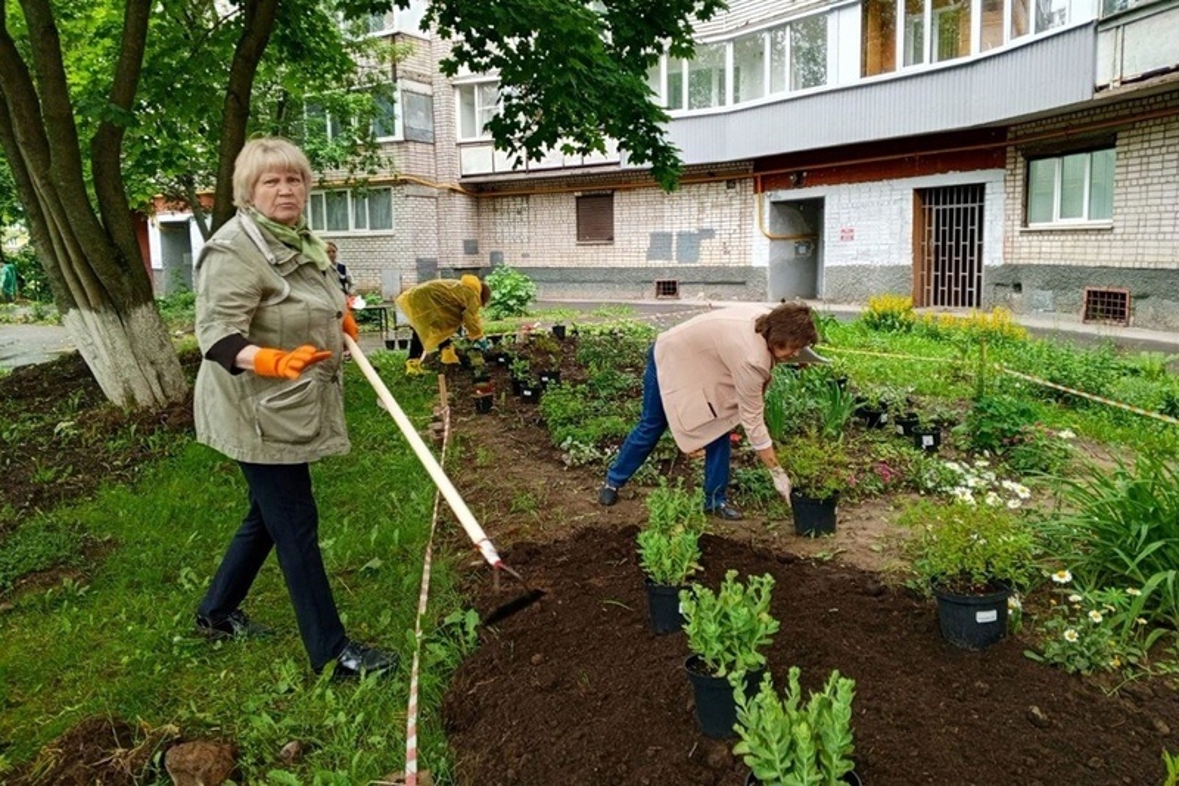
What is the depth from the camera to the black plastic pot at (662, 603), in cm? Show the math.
Opposite edges: (651, 579), (658, 634)
Actual size parallel to the image plane ≈ 18.4 cm
Apparent size = √((658 − 651)² + (634 − 579)²) = 55 px
Focal length ≈ 910 px
Distance = focal length × actual size / apparent size = 910 × 18.4 / 55 = 304.4 cm
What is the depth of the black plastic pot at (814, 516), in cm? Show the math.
Opposite edges: (791, 513), (836, 513)
Actual size parallel to the image plane ≈ 20.9 cm
Apparent size = 836 − 791 = 45 px
Distance = focal length × actual size / apparent size = 910 × 20.9 / 45 = 422.6 cm
